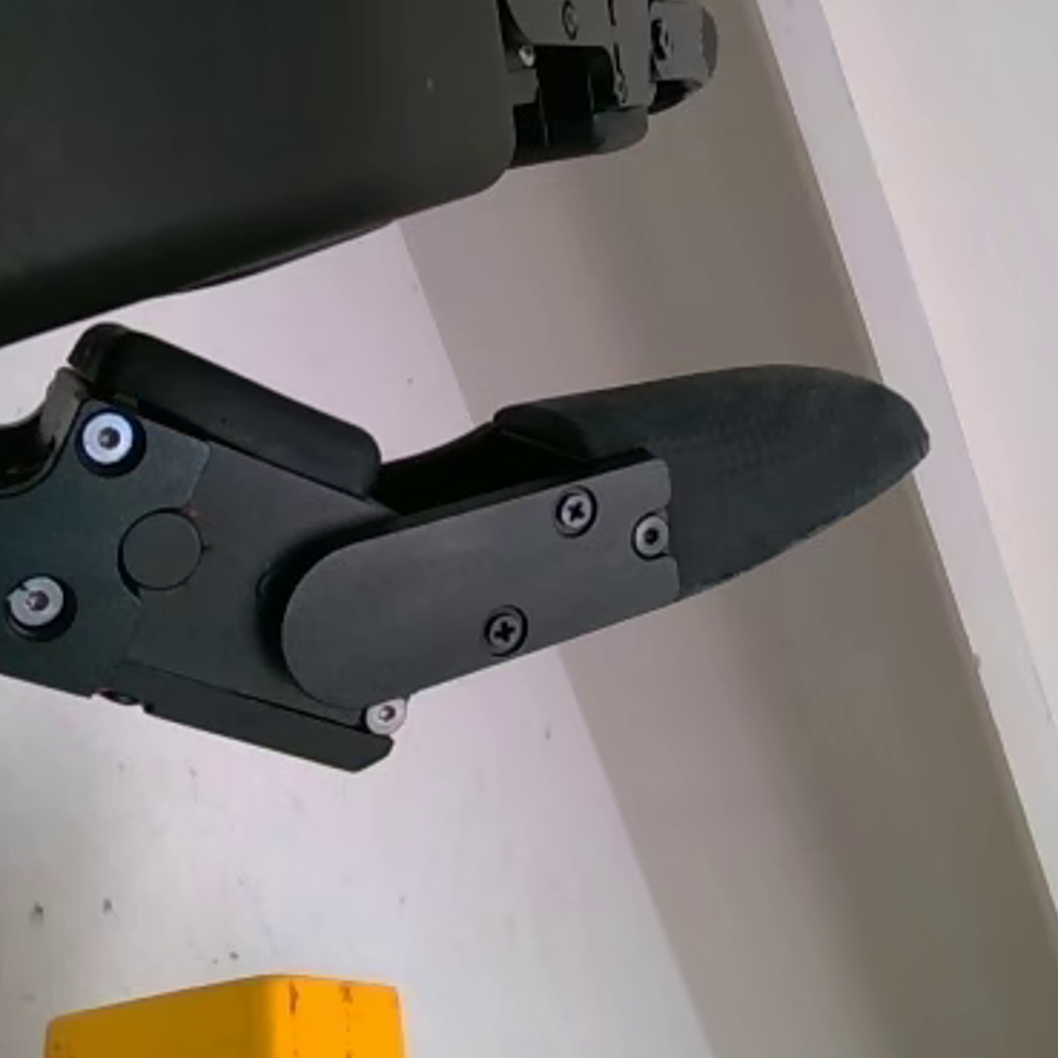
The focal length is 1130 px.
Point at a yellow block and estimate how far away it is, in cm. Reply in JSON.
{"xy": [276, 1050], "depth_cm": 16.2}
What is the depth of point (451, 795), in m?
0.45
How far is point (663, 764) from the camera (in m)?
0.61
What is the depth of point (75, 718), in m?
0.28
